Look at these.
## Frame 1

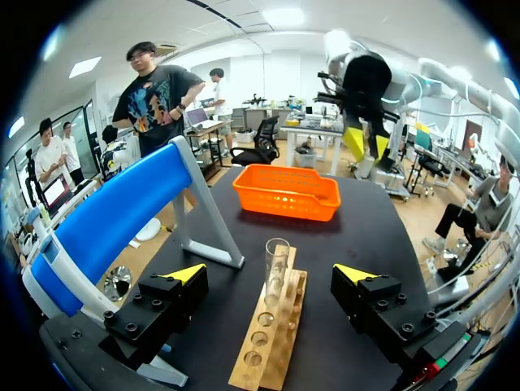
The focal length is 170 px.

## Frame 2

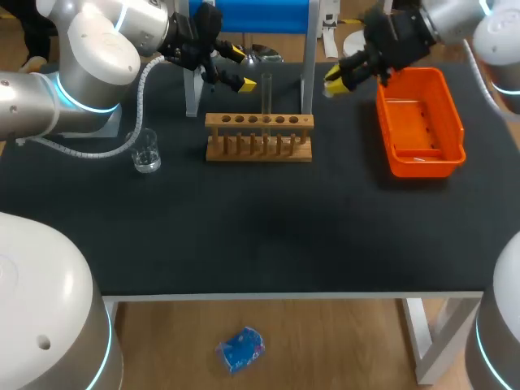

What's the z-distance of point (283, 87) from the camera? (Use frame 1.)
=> I'd estimate 410 centimetres.
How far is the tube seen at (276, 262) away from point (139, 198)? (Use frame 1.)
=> Looks like 17 centimetres.
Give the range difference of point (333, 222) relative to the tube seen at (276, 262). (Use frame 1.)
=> About 32 centimetres.
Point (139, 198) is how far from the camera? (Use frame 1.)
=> 16 centimetres.
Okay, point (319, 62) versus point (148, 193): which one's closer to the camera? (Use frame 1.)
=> Point (148, 193), it seems.
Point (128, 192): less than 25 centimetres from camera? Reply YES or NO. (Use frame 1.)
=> YES.
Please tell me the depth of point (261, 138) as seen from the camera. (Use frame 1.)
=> That's 184 centimetres.
